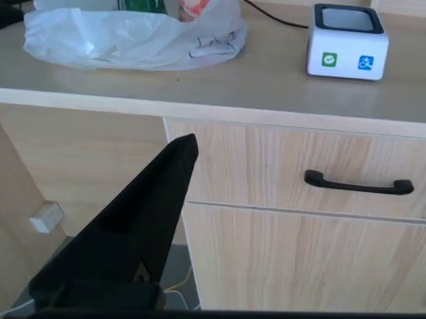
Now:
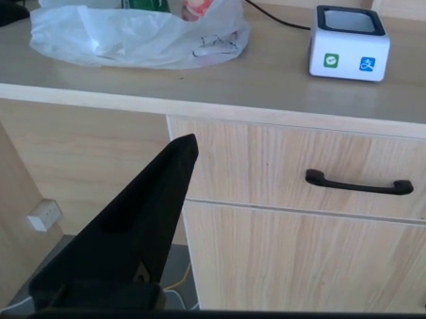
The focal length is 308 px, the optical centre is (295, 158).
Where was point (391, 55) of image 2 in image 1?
[390, 53]
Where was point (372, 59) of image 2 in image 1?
[371, 58]
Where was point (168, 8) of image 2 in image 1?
[164, 9]
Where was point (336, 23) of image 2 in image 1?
[334, 22]
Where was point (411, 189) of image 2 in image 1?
[411, 189]
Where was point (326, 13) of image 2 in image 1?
[324, 11]
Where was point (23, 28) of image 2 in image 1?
[19, 31]
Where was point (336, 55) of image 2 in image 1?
[335, 54]
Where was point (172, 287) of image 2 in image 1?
[175, 287]
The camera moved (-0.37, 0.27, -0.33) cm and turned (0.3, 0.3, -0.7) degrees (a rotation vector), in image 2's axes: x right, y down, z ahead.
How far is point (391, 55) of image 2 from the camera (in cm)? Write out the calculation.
In image 1: (390, 53)
Lens distortion: small
Corrected for the turn = (390, 53) rotated by (-0.3, -0.3, 0.7) degrees = (389, 56)
Shift in x = 389 - 391 = -2 px, too small to triangulate
Depth ~ 48.9 cm
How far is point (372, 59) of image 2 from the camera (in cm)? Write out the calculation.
In image 1: (371, 58)
Lens distortion: small
Corrected for the turn = (371, 58) rotated by (-0.3, -0.3, 0.7) degrees = (370, 61)
Shift in x = 370 - 372 = -2 px, too small to triangulate
Depth ~ 37.3 cm
